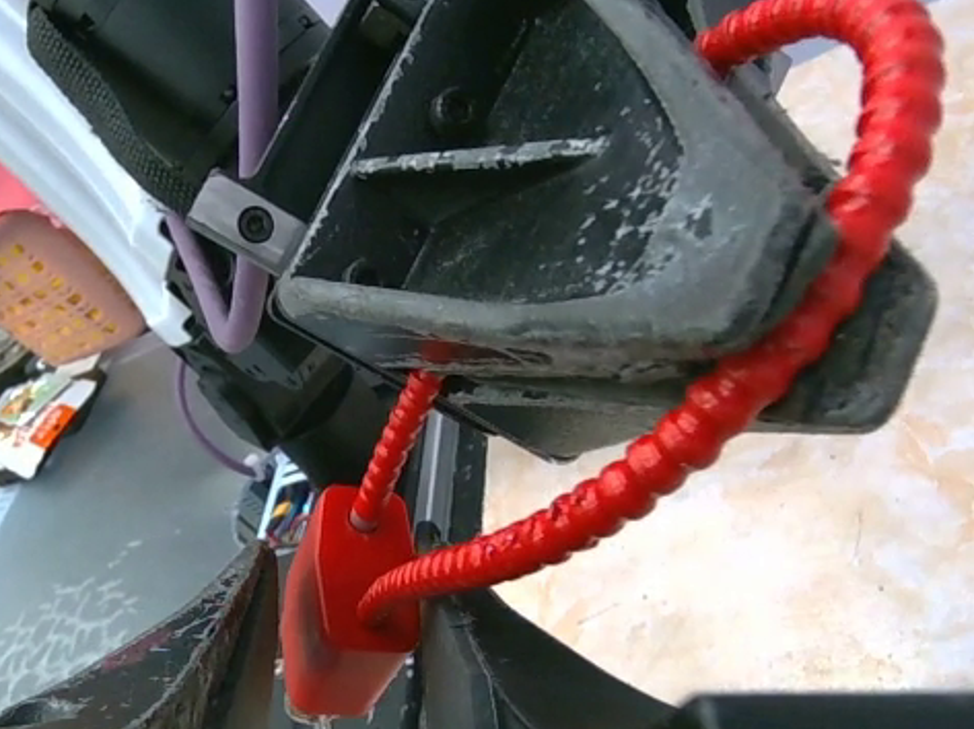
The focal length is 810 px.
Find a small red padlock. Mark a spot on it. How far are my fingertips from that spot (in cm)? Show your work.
Where the fingertips would meet: pixel (352, 555), depth ~ 14.9 cm
Small red padlock: pixel (338, 660), depth ~ 13.5 cm
Forward = object depth - fingertip depth = 13.5 - 14.9 = -1.4 cm
Right of the fingertips ~ -0.2 cm
Down from the fingertips ~ 1.6 cm
Total distance = sqrt(forward**2 + right**2 + down**2) = sqrt((-1.4)**2 + (-0.2)**2 + 1.6**2) = 2.1 cm
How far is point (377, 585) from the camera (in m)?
0.129
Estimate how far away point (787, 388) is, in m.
0.061
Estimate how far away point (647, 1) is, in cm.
8.7
